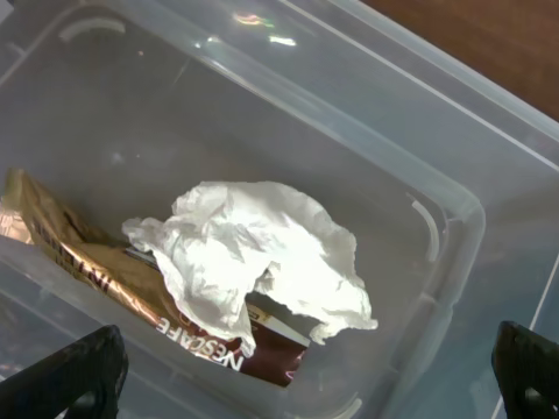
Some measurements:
Could you estimate how far the surface at (290, 314) is from the camera?
1. 113 mm
2. 203 mm
2
Say whether the surface at (100, 206) is located less than 100 mm from the camera that shot this.
1. Yes
2. No
2
Which is more close to camera, the surface at (150, 133) or the surface at (533, 227)?
1. the surface at (533, 227)
2. the surface at (150, 133)
1
What is the Euclidean distance between the surface at (150, 133) and the surface at (103, 399)?
1. 368 mm
2. 182 mm
3. 523 mm
4. 259 mm
2
The surface at (439, 231) or the surface at (103, 399), farther from camera?
1. the surface at (439, 231)
2. the surface at (103, 399)
1
Estimate how far from the lens the surface at (51, 313) is.
1. 102 mm
2. 219 mm
3. 22 mm
4. 48 mm
2
